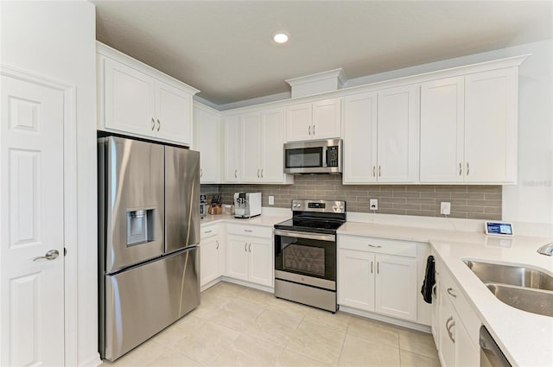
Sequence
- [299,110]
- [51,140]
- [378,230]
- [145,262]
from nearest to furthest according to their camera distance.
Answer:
[51,140] < [145,262] < [378,230] < [299,110]

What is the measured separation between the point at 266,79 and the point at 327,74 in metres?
0.75

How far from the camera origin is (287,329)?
7.31 feet

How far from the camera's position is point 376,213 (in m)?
2.80

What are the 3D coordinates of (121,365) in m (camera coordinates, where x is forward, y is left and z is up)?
(1.77, 1.16, -1.37)

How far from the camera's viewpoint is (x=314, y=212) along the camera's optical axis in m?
3.13

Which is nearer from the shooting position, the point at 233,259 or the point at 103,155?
the point at 103,155

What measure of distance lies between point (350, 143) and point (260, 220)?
1.45 m

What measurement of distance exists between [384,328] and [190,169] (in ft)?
7.99

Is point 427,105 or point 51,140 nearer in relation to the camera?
point 51,140

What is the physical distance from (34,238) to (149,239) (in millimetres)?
716

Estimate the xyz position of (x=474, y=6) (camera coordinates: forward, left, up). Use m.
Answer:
(1.73, -1.44, 1.29)

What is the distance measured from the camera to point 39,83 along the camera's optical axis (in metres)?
1.47

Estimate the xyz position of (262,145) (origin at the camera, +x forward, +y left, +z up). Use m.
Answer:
(3.21, 0.19, 0.51)

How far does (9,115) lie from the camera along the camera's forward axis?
1.36m

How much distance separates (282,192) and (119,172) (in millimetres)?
2077

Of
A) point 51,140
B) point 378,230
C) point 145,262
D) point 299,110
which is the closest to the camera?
point 51,140

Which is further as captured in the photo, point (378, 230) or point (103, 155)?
point (378, 230)

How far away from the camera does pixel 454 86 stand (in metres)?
2.19

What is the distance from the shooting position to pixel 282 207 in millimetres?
3410

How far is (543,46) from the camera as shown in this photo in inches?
84.7

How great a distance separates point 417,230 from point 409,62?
5.87 ft

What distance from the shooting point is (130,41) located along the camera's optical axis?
2146mm
